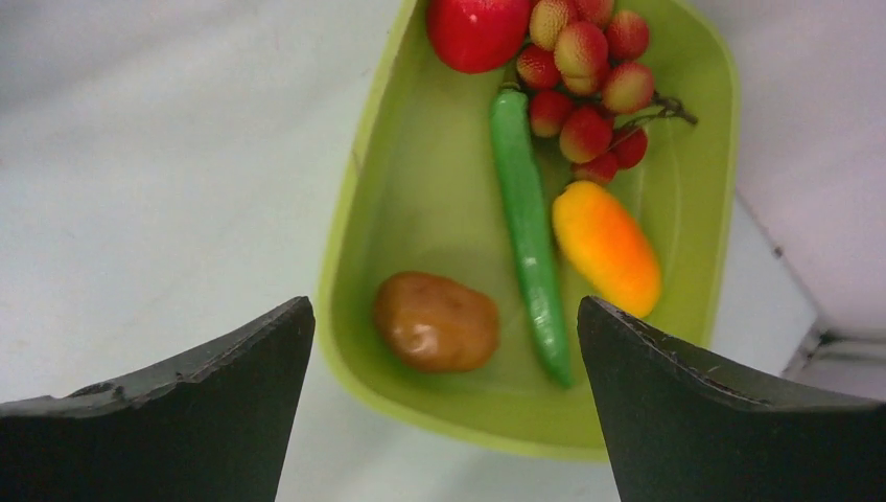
**Question:** Fingertips to the lime-green plastic tray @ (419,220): how far?
Options: 40.9 centimetres | 4.7 centimetres | 9.6 centimetres | 19.8 centimetres
**Answer:** 19.8 centimetres

**Question:** How big is the sideways gap from the hand to the orange-yellow toy mango, and which way?
Options: right 12.3 centimetres | left 12.3 centimetres
**Answer:** right 12.3 centimetres

**Question:** What forward advance puts the fingertips level with the orange-yellow toy mango?
Options: 13.6 centimetres | 22.3 centimetres | 8.3 centimetres
**Answer:** 13.6 centimetres

**Question:** How far is it from the fingertips to the red toy apple?
Options: 7.7 centimetres | 41.9 centimetres | 13.6 centimetres | 23.8 centimetres
**Answer:** 23.8 centimetres

